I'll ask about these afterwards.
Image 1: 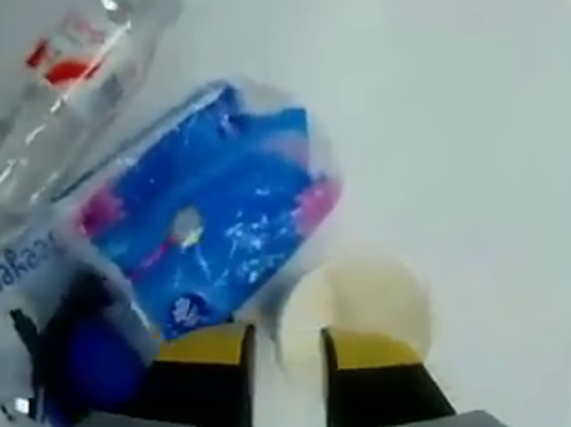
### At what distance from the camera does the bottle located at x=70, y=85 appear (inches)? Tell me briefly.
6.5 in.

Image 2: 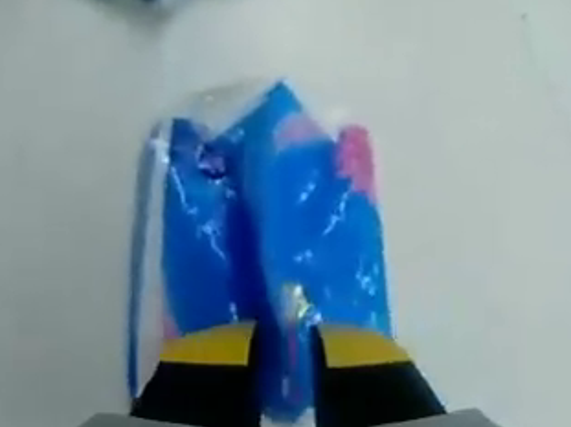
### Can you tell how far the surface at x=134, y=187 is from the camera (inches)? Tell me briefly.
Close to 6.7 in.

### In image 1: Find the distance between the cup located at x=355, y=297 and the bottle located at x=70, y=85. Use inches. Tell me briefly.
About 6.6 in, straight-line.

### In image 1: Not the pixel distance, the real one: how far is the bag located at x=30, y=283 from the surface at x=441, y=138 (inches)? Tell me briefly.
The distance is about 11.4 in.

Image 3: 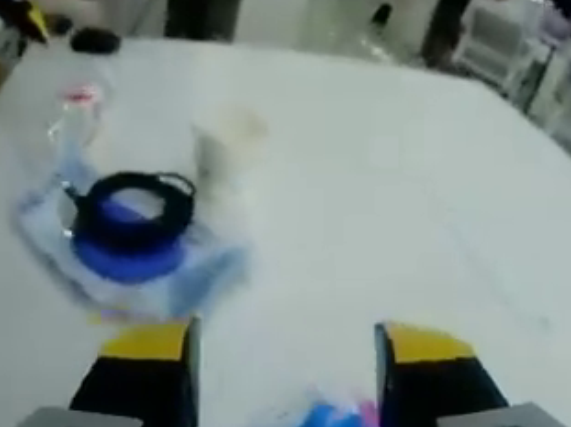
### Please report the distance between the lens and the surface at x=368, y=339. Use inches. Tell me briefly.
12.4 in or so.

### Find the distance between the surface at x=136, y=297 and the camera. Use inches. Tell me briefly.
I'd estimate 11.0 in.

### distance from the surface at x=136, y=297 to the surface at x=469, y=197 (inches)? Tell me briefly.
My estimate is 18.1 in.

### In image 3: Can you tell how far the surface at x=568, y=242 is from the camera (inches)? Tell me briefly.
Depth: 19.7 in.

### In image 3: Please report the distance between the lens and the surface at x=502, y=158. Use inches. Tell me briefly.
The surface at x=502, y=158 sits about 26.3 in away.

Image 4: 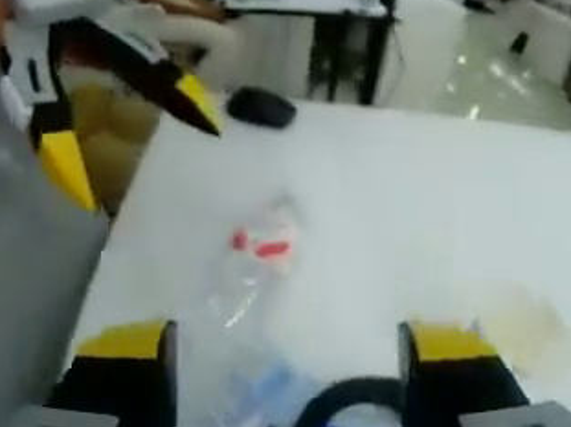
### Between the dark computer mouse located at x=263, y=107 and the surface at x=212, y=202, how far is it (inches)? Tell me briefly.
It comes to 7.1 in.

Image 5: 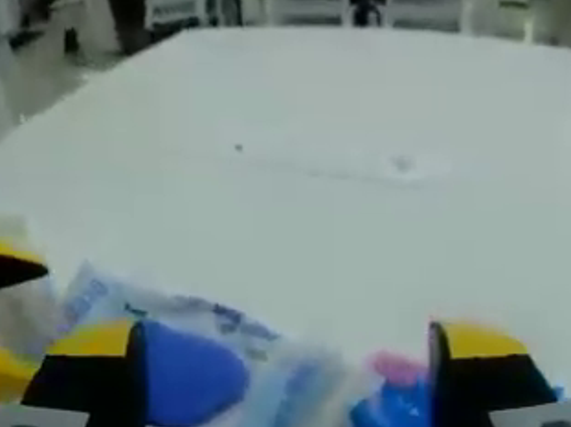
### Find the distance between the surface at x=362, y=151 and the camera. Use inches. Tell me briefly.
17.5 in.

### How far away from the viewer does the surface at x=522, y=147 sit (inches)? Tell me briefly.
Around 16.2 in.

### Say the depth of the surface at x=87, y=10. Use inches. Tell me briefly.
Estimated at 147.3 in.

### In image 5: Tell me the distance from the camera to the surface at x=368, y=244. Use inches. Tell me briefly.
About 13.1 in from the camera.

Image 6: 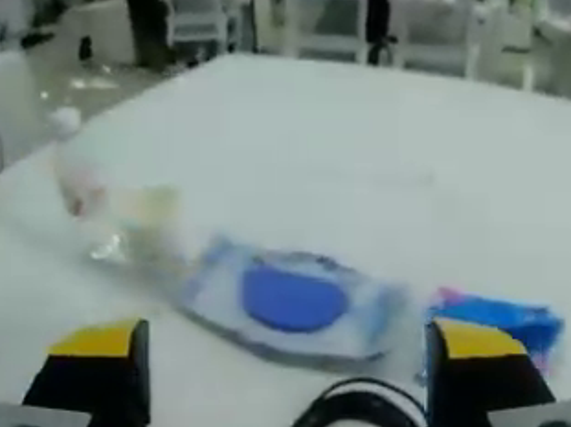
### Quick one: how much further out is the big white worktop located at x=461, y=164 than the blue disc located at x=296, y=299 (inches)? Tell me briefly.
Roughly 8.6 in farther from the camera.

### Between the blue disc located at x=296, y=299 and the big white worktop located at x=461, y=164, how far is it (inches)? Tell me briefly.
approx 15.2 in

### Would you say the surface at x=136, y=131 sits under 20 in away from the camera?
No

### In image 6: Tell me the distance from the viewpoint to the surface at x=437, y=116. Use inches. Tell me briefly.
Estimated at 29.9 in.

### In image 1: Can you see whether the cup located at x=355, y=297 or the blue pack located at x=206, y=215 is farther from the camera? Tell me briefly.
The blue pack is deeper.

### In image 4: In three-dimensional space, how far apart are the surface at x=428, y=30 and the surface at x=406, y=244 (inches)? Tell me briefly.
roughly 69.0 in

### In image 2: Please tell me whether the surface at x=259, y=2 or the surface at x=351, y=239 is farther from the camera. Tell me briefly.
I think the surface at x=259, y=2.

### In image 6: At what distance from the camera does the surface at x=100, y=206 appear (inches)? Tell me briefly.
Looks like 15.6 in.

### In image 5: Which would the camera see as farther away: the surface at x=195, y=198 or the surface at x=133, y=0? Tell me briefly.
The surface at x=133, y=0 sits farther back.

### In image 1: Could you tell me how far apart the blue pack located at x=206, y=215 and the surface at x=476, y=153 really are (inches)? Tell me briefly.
It comes to 8.5 in.

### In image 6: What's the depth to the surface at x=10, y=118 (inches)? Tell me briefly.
Around 65.7 in.

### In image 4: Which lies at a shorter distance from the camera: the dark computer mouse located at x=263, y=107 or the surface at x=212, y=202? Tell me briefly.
Should be the surface at x=212, y=202.

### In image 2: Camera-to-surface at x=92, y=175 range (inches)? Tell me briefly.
Roughly 6.6 in from the viewpoint.

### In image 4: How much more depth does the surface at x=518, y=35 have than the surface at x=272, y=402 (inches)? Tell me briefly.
The surface at x=518, y=35 is 144.1 in farther back.

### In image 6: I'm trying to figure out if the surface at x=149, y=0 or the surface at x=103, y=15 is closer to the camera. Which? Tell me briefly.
I'd say the surface at x=149, y=0.

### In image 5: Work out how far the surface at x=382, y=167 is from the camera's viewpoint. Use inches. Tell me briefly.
About 16.3 in.

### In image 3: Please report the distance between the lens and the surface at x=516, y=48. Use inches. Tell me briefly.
85.4 in, roughly.

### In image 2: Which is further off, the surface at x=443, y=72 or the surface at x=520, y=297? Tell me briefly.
The surface at x=443, y=72 lies farther out.

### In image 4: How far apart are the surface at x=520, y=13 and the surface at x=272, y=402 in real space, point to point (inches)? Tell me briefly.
My estimate is 210.5 in.

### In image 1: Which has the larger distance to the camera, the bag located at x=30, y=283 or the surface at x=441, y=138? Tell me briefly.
The surface at x=441, y=138 is further away.

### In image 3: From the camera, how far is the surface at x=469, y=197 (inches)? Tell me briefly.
20.7 in.

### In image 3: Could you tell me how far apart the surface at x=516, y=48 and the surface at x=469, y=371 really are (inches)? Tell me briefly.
They're about 111.7 in apart.

